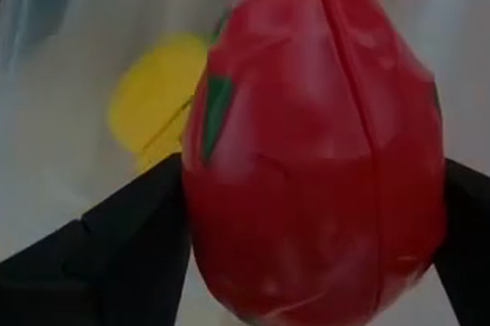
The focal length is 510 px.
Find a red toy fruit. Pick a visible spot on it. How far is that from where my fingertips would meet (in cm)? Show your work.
Where the fingertips would meet: pixel (309, 182), depth ≈ 11.0 cm
Red toy fruit: pixel (315, 154), depth ≈ 7.3 cm
Forward = object depth - fingertip depth = 7.3 - 11.0 = -3.7 cm
Right of the fingertips ≈ -0.2 cm
Down from the fingertips ≈ -1.0 cm
Straight-line distance = √(forward² + right² + down²) = √((-3.7)² + (-0.2)² + (-1.0)²) = 3.8 cm
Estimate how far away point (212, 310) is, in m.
0.222
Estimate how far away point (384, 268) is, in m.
0.079
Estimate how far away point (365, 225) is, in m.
0.076
